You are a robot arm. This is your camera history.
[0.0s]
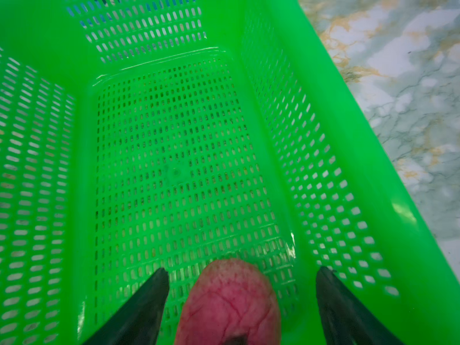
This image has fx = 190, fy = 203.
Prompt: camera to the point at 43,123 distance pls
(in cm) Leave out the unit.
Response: 19.5

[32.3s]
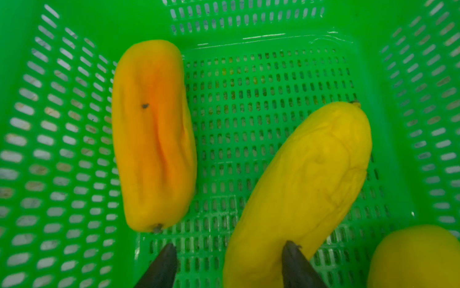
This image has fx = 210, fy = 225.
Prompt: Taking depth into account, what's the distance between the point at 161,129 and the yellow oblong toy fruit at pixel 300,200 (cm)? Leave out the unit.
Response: 8.7

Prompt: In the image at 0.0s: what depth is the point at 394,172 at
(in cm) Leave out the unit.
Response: 8.7

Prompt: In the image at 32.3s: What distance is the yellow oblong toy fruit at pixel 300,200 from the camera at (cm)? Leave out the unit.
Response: 10.0

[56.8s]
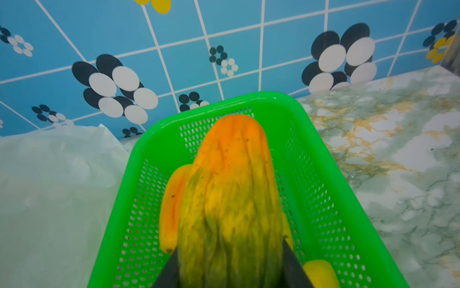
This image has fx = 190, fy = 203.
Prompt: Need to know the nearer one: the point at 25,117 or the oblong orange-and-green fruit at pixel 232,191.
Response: oblong orange-and-green fruit at pixel 232,191

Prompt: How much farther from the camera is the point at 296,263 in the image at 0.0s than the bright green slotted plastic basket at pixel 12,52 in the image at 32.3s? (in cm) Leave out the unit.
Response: 6.7

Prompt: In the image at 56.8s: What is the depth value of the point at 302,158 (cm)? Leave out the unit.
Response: 25.8

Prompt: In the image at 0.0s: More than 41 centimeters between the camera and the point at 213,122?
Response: No

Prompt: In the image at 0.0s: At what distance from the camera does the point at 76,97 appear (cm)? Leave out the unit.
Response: 23.8

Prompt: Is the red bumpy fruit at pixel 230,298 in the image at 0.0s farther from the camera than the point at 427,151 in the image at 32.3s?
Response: No

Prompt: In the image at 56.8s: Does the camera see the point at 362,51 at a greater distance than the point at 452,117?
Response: Yes

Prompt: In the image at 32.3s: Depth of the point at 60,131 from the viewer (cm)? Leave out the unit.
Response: 11.1

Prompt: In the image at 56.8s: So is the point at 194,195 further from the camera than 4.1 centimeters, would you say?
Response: Yes

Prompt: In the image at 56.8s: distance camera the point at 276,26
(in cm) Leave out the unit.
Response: 35.2

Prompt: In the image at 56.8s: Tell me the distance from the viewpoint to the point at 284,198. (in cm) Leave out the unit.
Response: 29.4

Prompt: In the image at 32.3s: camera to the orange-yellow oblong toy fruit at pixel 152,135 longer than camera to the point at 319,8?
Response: No

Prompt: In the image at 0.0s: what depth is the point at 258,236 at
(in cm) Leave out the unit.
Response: 17.3

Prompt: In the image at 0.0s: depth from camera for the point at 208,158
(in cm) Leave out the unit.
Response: 20.7

